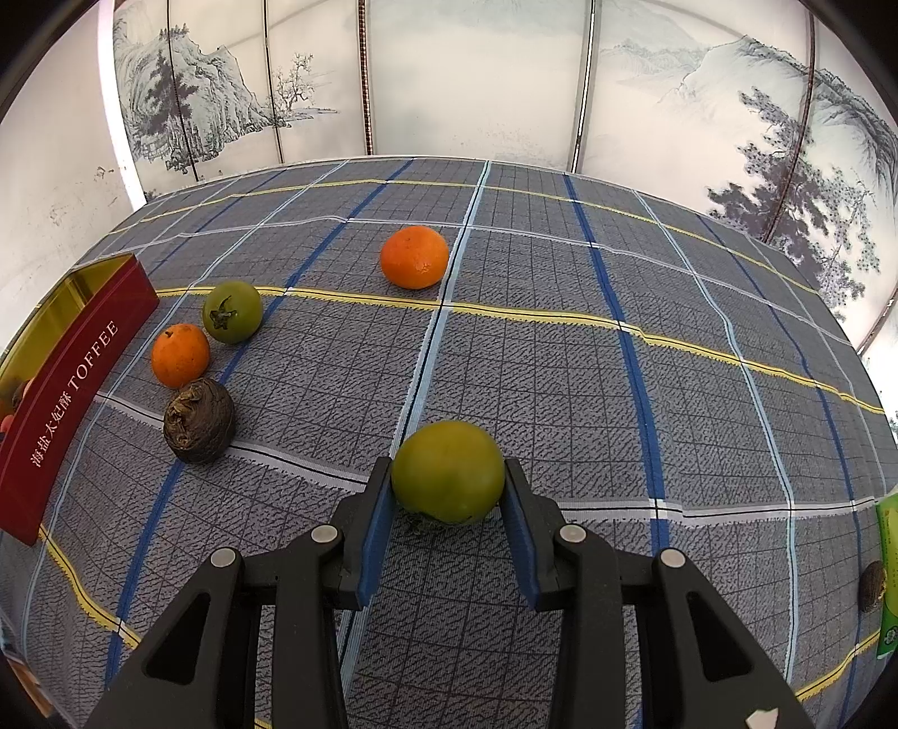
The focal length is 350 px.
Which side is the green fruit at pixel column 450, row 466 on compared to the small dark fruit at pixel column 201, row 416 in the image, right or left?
right

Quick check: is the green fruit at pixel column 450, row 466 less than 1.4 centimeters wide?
no

